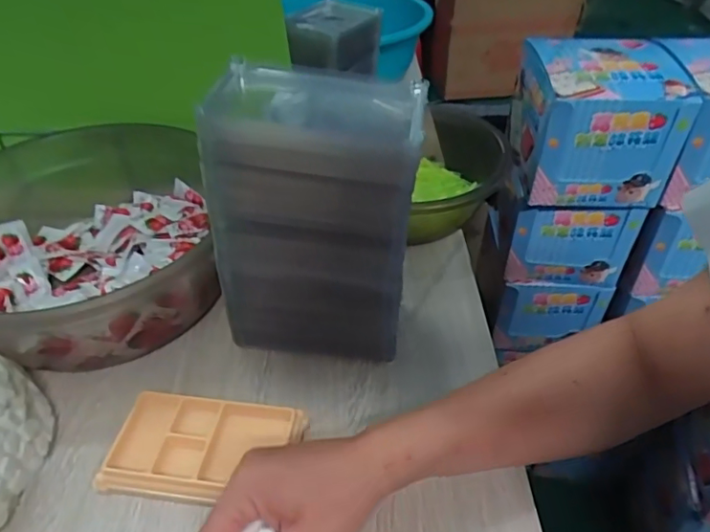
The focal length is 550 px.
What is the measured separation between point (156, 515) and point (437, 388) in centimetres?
23.1

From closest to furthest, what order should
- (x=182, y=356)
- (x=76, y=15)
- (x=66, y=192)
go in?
1. (x=182, y=356)
2. (x=76, y=15)
3. (x=66, y=192)

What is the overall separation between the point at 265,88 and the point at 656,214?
0.493 meters

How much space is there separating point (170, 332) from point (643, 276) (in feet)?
1.859

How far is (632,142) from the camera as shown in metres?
0.581

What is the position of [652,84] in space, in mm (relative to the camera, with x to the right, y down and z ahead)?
(310, -189, 572)

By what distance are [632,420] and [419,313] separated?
209 mm

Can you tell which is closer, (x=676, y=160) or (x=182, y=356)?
(x=182, y=356)

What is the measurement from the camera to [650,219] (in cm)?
65.4

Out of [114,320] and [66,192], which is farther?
[66,192]

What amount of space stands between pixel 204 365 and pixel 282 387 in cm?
7.7

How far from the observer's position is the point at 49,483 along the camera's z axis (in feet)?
1.336

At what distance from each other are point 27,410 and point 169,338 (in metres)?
0.120

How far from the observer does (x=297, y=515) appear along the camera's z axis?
30.0cm

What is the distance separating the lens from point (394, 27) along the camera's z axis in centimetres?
81.8

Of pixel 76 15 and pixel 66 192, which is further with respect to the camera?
pixel 66 192

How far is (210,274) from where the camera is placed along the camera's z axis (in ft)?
1.587

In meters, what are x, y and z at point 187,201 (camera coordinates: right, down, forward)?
(-0.188, -0.072, 0.614)

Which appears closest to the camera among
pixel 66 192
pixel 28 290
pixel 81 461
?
pixel 81 461

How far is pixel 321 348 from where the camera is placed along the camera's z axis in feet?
1.541

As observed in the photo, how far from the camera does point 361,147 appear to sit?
341mm

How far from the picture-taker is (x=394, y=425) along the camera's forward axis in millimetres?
342

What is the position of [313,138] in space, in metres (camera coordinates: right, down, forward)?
(-0.026, -0.079, 0.341)
